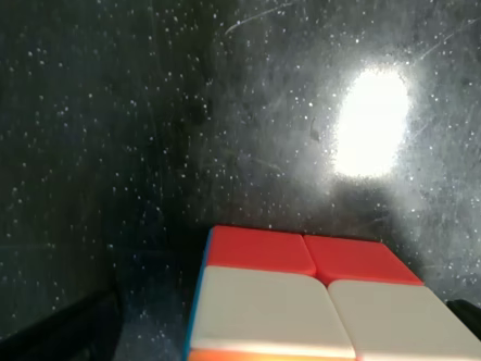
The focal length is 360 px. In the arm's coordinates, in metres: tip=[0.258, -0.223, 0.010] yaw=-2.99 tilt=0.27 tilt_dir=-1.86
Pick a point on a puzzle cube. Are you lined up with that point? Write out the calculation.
Puzzle cube: pixel (313, 301)
Spot straight below the gripper: (282, 284)
Offset right in the image ~ 0.002 m
Offset up in the image ~ 0.017 m (measured parallel to the ground, though from here the point appears below the landing spot)
Image right, in the arm's axes = (cos(yaw), sin(yaw)) = (cos(-2.99), sin(-2.99)) = (-0.989, -0.151)
Image up, in the arm's axes = (-sin(yaw), cos(yaw)) = (0.151, -0.989)
Move = offset right * image right + offset up * image up = 0.002 * (-0.989, -0.151) + 0.017 * (0.151, -0.989) = (0.001, -0.017) m
New position = tip + move = (0.258, -0.223) + (0.001, -0.017) = (0.259, -0.240) m
Distance to move = sqrt(0.001**2 + (-0.017)**2) = 0.017 m
Lined up (within 0.02 m)? 0.017 < 0.02, so yes
